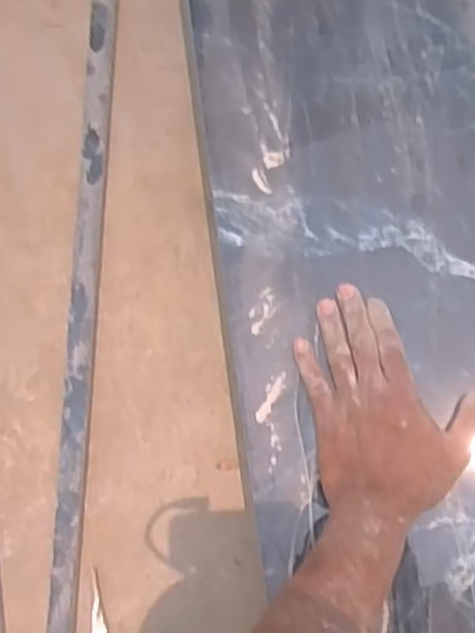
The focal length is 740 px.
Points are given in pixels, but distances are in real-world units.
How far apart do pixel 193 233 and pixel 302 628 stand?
44.7 centimetres

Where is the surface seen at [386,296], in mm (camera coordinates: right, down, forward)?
(119, -15, 580)

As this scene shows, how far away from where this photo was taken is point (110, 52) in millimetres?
794

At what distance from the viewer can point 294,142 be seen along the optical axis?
62.3cm

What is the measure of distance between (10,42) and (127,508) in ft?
1.63

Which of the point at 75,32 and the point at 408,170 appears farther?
the point at 75,32

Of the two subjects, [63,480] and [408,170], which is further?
[63,480]

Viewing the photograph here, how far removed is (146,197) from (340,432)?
336mm

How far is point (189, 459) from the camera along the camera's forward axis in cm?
68.9

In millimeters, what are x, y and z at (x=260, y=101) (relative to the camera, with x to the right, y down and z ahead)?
(22, -177, 636)

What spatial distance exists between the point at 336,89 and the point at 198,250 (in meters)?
0.20

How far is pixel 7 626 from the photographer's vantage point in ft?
2.23

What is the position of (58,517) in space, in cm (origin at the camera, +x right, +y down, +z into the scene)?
(-16.2, 18.5, 68.3)

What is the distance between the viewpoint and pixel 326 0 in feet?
2.13

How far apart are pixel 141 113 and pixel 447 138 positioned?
322 mm

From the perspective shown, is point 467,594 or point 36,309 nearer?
point 467,594

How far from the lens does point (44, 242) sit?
76.6 cm

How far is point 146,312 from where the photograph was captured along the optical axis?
734mm

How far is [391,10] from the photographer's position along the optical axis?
25.08 inches

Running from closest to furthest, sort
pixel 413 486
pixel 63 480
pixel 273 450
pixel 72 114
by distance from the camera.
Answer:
pixel 413 486 → pixel 273 450 → pixel 63 480 → pixel 72 114

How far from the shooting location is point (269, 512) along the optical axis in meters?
0.56

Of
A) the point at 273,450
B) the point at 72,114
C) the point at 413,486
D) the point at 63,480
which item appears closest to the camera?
the point at 413,486

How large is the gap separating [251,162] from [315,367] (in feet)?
0.59
